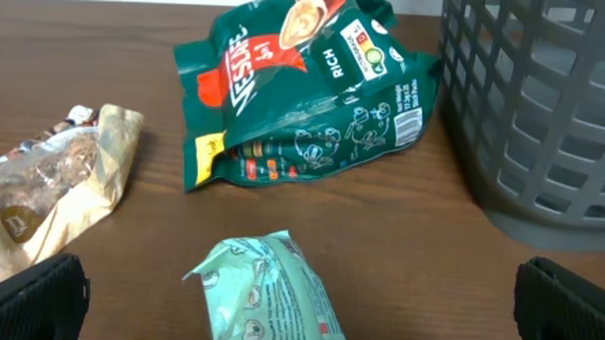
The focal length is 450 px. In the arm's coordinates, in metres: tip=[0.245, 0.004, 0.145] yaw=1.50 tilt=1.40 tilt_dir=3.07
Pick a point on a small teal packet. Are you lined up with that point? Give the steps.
Small teal packet: at (276, 329)
Going straight down, the gripper lands: below the image
Error right in the image: about -0.007 m
Error up in the image: about 0.050 m
Image right, in the arm's axes = (cos(yaw), sin(yaw)) = (cos(1.50), sin(1.50)) = (0.071, 0.997)
Image up, in the arm's axes = (-sin(yaw), cos(yaw)) = (-0.997, 0.071)
Move = error right * image right + error up * image up = -0.007 * (0.071, 0.997) + 0.050 * (-0.997, 0.071) = (-0.050, -0.003) m
New position = tip + move = (0.245, 0.004) + (-0.050, -0.003) = (0.195, 0.001) m
Distance to move = sqrt((-0.050)^2 + (-0.003)^2) = 0.050 m
Lined up (within 0.02 m)? 0.050 >= 0.02, so no
